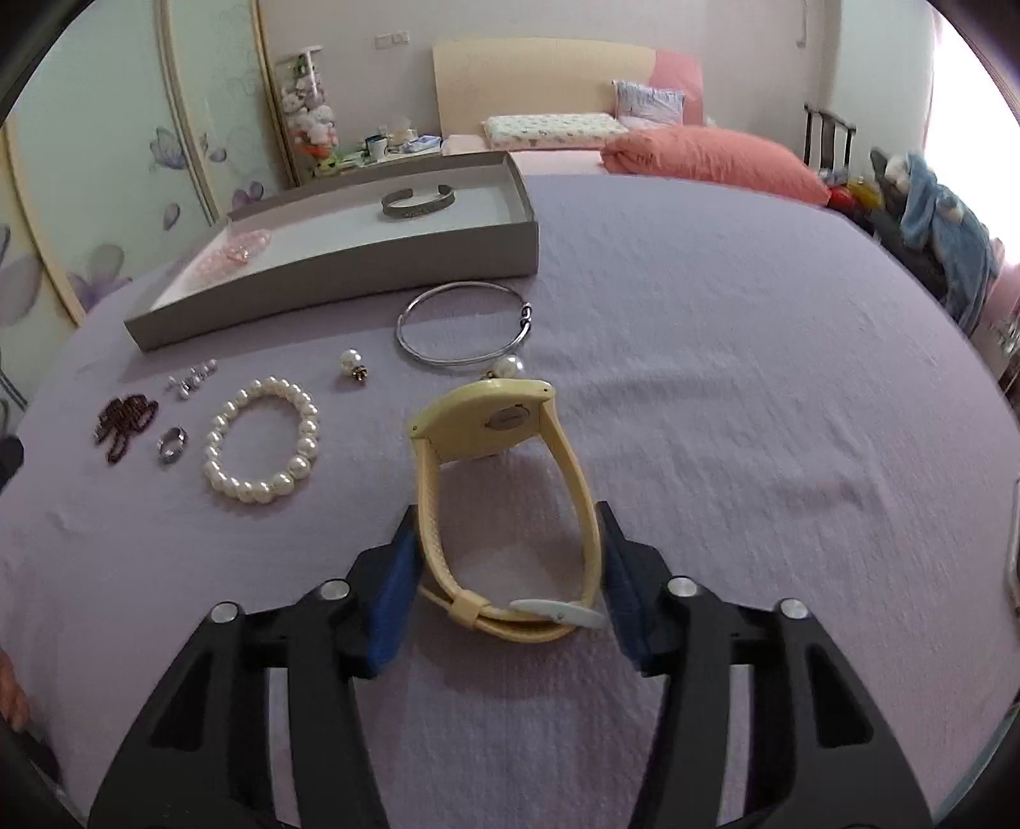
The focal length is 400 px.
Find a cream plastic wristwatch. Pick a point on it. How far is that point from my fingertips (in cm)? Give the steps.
Where the fingertips would meet: at (513, 523), depth ≈ 12.9 cm
Cream plastic wristwatch: at (483, 418), depth ≈ 11.7 cm
Forward = object depth − fingertip depth = 11.7 − 12.9 = -1.2 cm
Right of the fingertips ≈ -0.9 cm
Down from the fingertips ≈ -3.5 cm
Total distance = √(forward² + right² + down²) = √((-1.2)² + (-0.9)² + (-3.5)²) = 3.8 cm
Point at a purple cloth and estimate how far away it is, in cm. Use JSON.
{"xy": [777, 412], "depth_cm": 15.1}
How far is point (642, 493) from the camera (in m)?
0.133
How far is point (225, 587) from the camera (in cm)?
11.2
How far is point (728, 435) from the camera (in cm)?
14.6
